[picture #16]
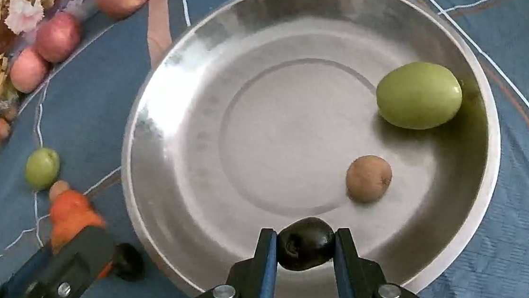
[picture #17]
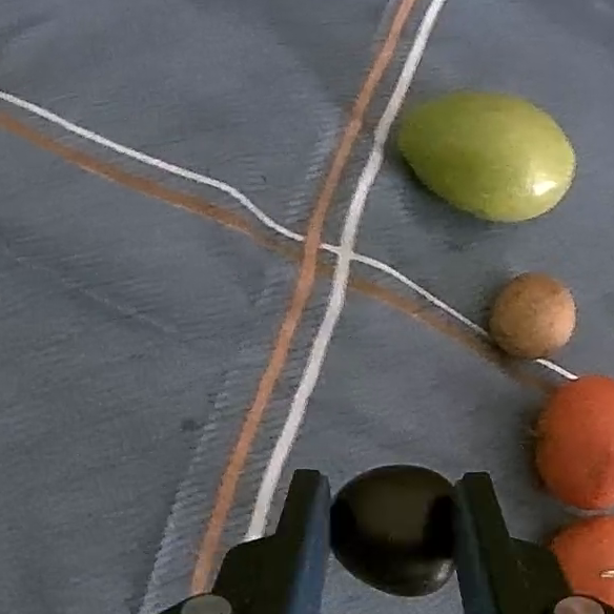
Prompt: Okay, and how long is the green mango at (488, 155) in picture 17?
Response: 55 mm

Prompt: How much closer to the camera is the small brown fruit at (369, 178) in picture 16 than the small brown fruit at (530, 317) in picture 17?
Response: 34 mm

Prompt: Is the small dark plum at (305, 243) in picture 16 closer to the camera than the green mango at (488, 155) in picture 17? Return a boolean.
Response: true

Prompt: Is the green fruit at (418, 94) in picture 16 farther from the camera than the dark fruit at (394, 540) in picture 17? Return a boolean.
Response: true

